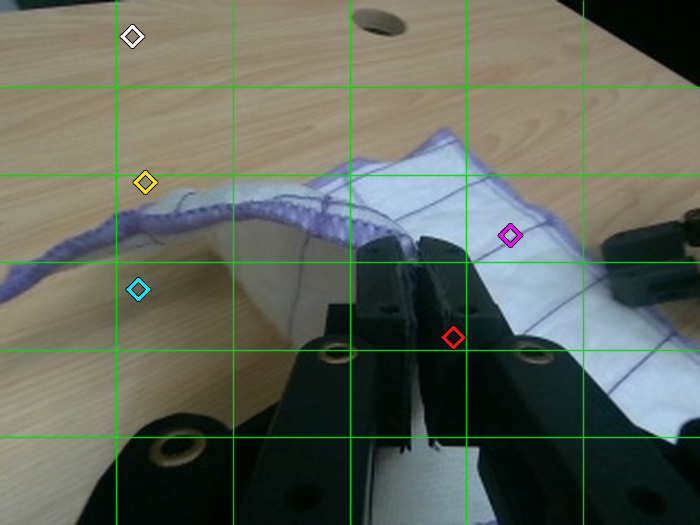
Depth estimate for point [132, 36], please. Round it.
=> 0.34 m
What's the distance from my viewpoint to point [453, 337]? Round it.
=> 0.08 m
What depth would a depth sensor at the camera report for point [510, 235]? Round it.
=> 0.27 m
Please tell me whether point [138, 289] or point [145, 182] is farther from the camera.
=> point [145, 182]
